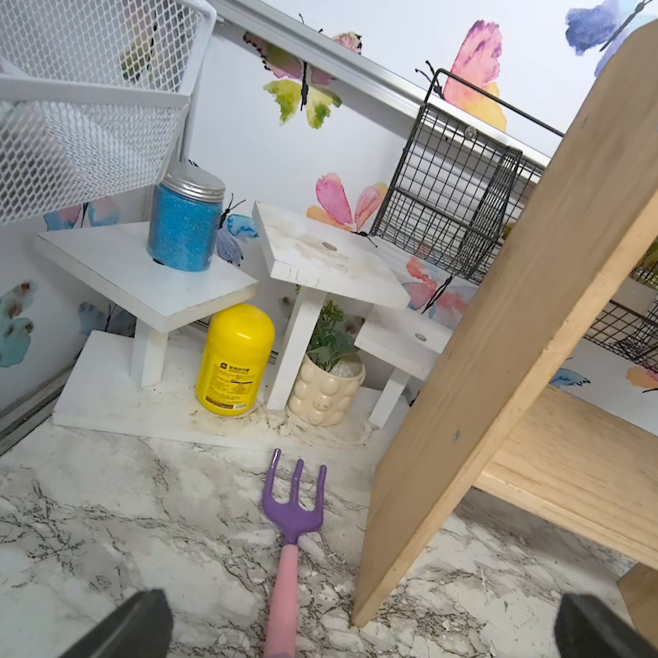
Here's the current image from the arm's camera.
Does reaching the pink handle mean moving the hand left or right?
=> Left
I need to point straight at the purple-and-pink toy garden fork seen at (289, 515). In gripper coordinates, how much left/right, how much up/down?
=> 3.1 inches left and 9.4 inches down
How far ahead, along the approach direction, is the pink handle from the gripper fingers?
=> 7.3 inches
